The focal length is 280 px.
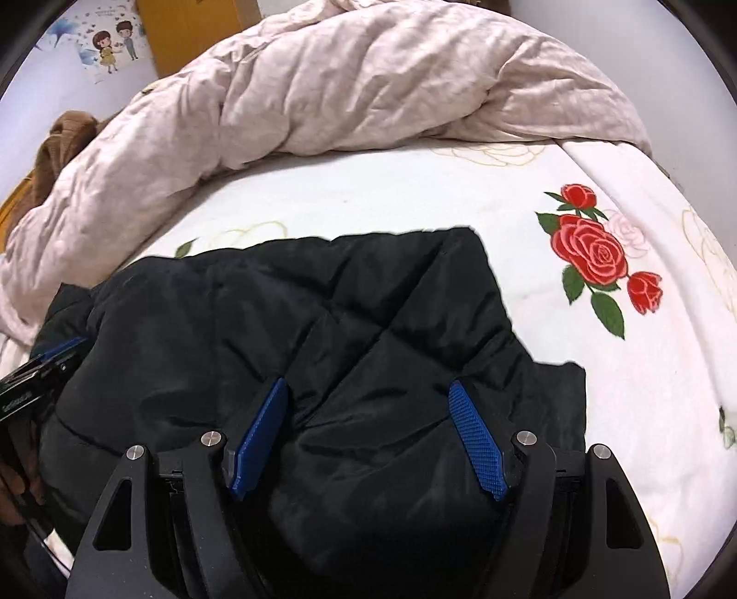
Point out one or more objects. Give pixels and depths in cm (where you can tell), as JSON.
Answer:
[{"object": "rose-print bedsheet", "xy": [461, 194], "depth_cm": 28.2}, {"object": "brown blanket", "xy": [65, 138]}, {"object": "black puffer jacket", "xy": [350, 341], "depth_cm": 12.2}]

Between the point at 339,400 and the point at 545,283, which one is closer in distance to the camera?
the point at 339,400

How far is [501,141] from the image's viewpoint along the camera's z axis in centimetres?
33.1

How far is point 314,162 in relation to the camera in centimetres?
39.0

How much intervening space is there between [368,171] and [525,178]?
0.663 ft

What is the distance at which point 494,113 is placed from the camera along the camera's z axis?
1.004 feet

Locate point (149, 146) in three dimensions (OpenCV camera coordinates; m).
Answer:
(-0.338, -0.252, 0.286)

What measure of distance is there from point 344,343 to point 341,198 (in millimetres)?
242

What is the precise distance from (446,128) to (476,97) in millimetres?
72

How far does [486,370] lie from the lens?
4.71 inches

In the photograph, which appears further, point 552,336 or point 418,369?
point 552,336

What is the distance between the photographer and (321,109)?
0.32 meters

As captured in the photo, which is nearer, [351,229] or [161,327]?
[161,327]

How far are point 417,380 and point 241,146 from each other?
0.45 metres

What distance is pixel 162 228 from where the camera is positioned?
39.2 centimetres

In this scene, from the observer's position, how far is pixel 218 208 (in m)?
0.37

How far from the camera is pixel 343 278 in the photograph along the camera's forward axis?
13.1cm

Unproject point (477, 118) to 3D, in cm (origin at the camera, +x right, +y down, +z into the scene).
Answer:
(16.2, -27.9, 32.4)
